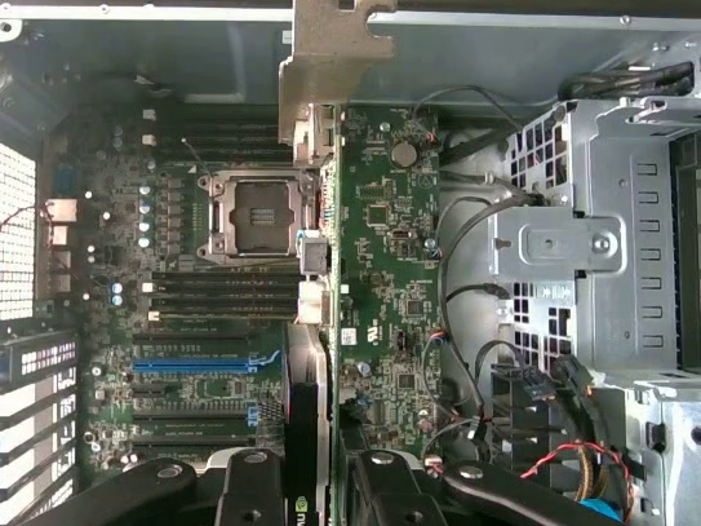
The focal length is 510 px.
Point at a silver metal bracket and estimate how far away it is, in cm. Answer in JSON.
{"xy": [536, 242], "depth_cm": 32.8}
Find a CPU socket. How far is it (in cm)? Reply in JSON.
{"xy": [260, 207], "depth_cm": 40.3}
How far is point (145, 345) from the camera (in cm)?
39.6
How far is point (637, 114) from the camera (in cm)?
29.3
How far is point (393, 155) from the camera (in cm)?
40.5
